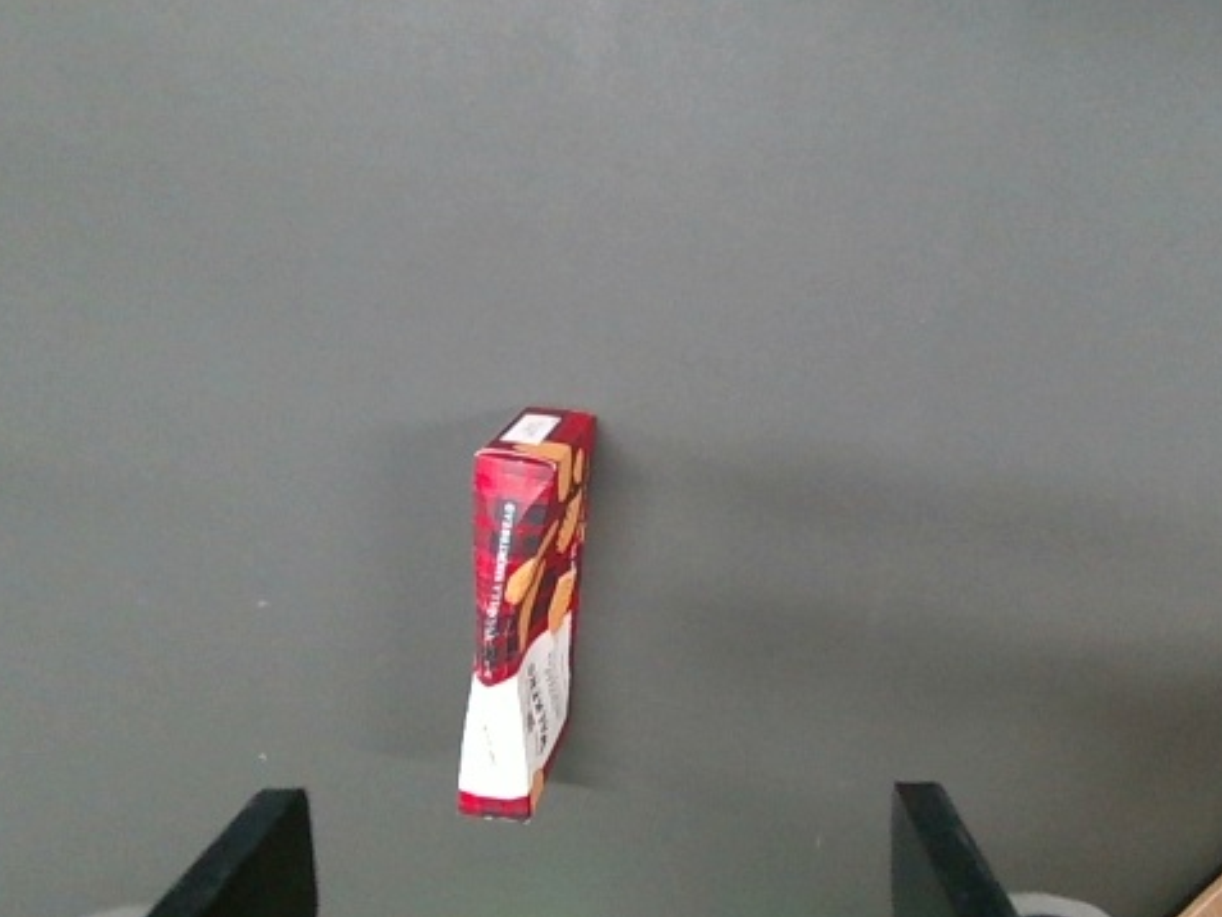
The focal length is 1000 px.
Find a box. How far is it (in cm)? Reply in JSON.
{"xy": [534, 475], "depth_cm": 49.0}
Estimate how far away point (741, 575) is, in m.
0.605
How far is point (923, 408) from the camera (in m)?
0.568
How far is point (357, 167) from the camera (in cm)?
55.6
